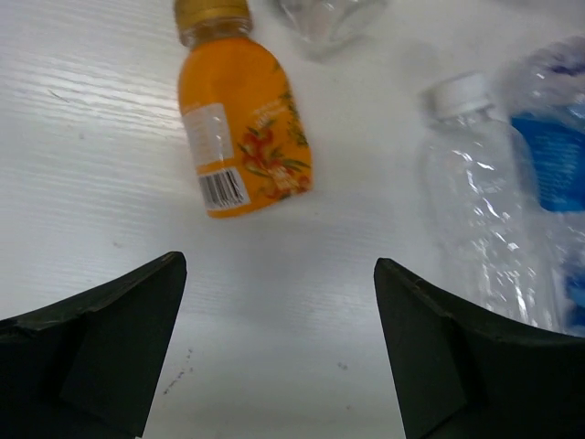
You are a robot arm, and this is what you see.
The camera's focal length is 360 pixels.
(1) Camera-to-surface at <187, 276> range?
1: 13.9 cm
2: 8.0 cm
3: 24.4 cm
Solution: 3
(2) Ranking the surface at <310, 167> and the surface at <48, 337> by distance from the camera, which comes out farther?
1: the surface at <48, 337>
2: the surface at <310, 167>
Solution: 2
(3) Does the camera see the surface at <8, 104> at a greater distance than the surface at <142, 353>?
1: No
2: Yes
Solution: 2
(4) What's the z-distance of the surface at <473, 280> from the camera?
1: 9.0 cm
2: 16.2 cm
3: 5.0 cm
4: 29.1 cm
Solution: 4
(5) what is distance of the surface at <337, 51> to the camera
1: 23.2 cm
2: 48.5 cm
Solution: 1
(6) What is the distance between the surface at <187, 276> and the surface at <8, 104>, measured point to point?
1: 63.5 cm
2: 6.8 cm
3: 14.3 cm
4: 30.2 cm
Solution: 3
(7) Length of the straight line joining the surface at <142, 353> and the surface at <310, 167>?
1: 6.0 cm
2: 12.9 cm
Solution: 2
